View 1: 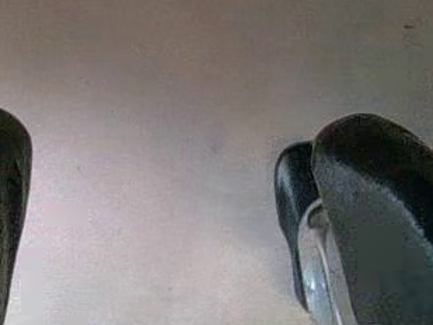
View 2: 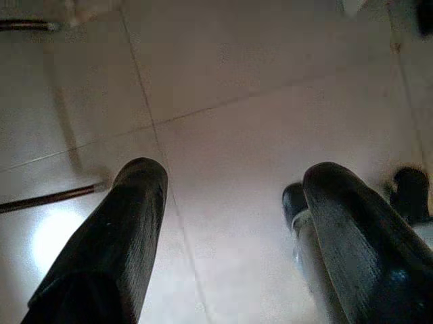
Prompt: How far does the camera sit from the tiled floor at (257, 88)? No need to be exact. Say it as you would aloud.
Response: twenty-seven inches

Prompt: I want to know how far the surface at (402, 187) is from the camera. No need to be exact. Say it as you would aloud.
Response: twenty-four inches

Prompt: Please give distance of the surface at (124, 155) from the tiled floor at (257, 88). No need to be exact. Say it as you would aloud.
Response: fifteen inches

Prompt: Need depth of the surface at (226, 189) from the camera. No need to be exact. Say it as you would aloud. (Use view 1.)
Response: twenty-six inches

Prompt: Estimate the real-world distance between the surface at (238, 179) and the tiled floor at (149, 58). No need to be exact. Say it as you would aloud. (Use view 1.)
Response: seven inches

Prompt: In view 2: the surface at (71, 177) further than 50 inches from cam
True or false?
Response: false

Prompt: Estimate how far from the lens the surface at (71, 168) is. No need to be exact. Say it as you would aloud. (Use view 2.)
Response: twenty-nine inches

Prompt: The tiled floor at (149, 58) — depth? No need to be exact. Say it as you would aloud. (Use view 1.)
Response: twenty-six inches

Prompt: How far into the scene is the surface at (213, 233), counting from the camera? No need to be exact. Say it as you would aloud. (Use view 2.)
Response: twenty-seven inches

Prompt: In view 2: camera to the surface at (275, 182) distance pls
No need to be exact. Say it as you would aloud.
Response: twenty-six inches

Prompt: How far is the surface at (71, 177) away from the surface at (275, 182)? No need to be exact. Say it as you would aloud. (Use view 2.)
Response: twenty-one inches

